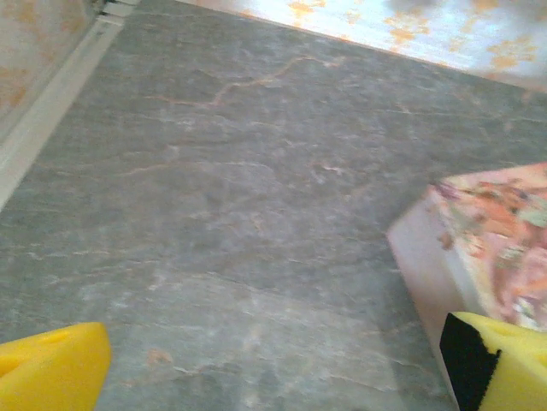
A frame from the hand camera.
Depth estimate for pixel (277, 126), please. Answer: Pixel (277, 126) appears at a camera distance of 38.0cm.
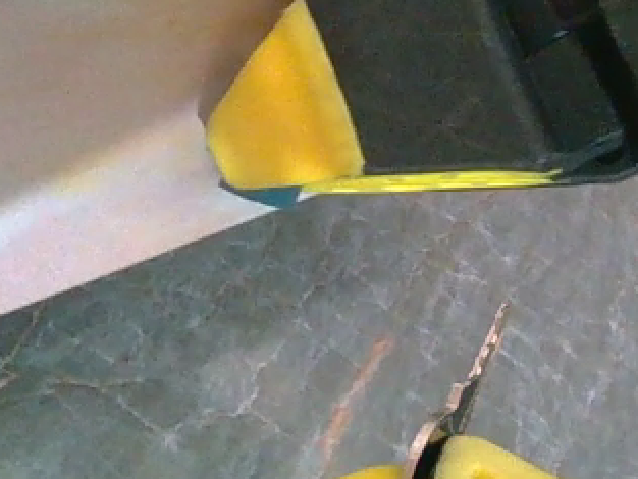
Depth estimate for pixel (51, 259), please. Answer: Pixel (51, 259) appears at a camera distance of 16.3cm.
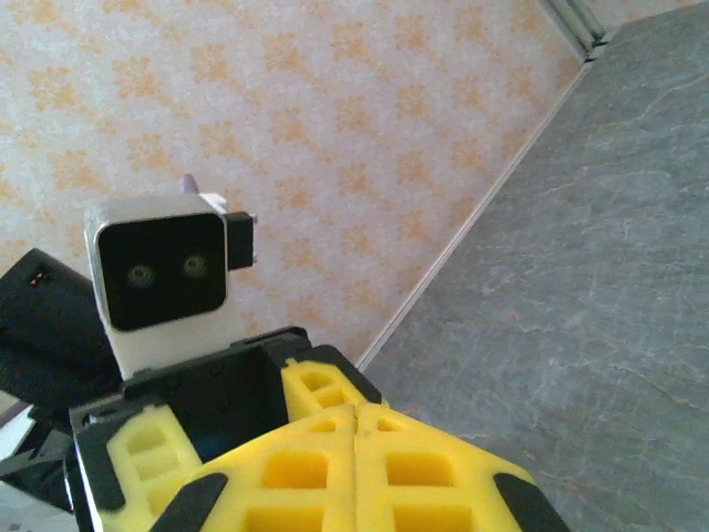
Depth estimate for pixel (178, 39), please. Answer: Pixel (178, 39) appears at a camera distance of 54.1cm.
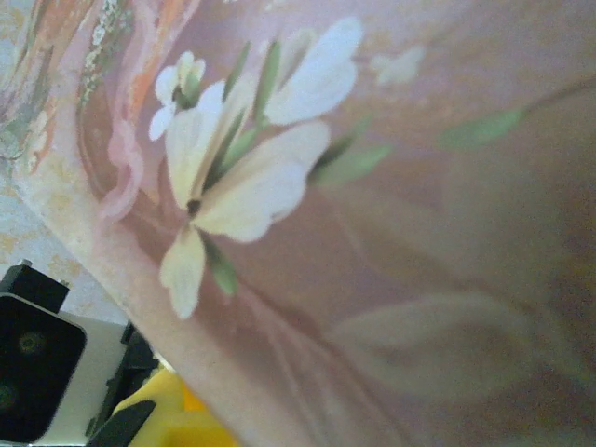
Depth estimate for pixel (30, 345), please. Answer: Pixel (30, 345) appears at a camera distance of 12.8cm.
